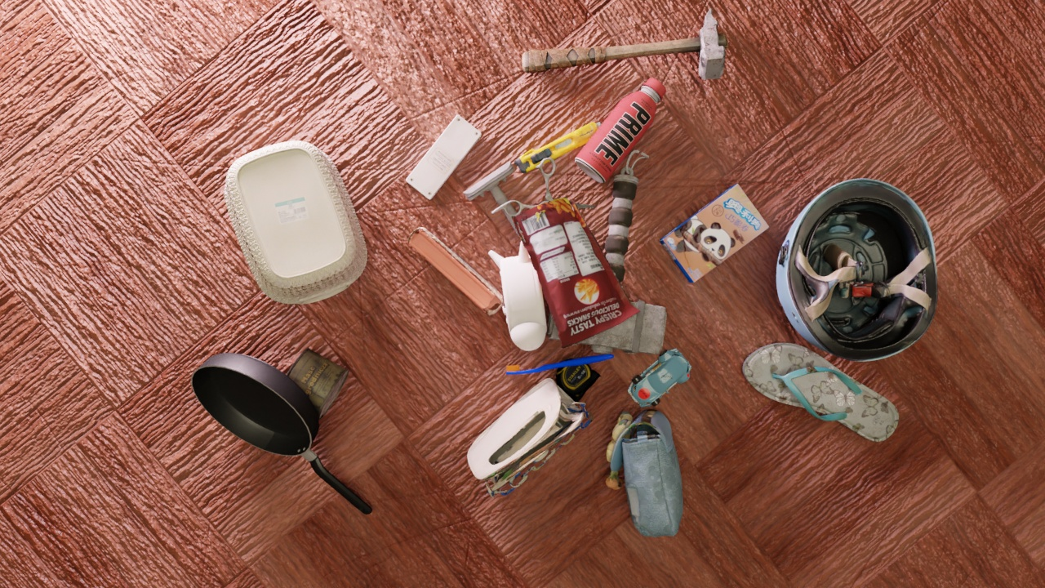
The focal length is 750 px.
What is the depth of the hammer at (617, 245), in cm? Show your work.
Opposite edges: (639, 150), (557, 338)
Physical span across the view ≈ 32.3 cm
Apparent span = √((639 − 557)² + (338 − 150)²) = 205 px
Depth = focal length × physical span ÷ apparent span = 750 × 32.3 ÷ 205 = 118.2 cm
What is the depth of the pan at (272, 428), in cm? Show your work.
Opposite edges: (198, 400), (369, 505)
Physical span across the view ≈ 31.0 cm
Apparent span = √((369 − 198)² + (505 − 400)²) = 201 px
Depth = focal length × physical span ÷ apparent span = 750 × 31.0 ÷ 201 = 115.7 cm
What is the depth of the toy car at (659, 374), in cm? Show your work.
Opposite edges: (633, 400), (685, 358)
Physical span across the view ≈ 10.8 cm
Apparent span = √((685 − 633)² + (400 − 358)²) = 67 px
Depth = focal length × physical span ÷ apparent span = 750 × 10.8 ÷ 67 = 120.9 cm
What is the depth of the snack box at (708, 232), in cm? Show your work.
Opposite edges: (675, 263), (754, 205)
Physical span across the view ≈ 15.6 cm
Apparent span = √((754 − 675)² + (263 − 205)²) = 98 px
Depth = focal length × physical span ÷ apparent span = 750 × 15.6 ÷ 98 = 119.4 cm
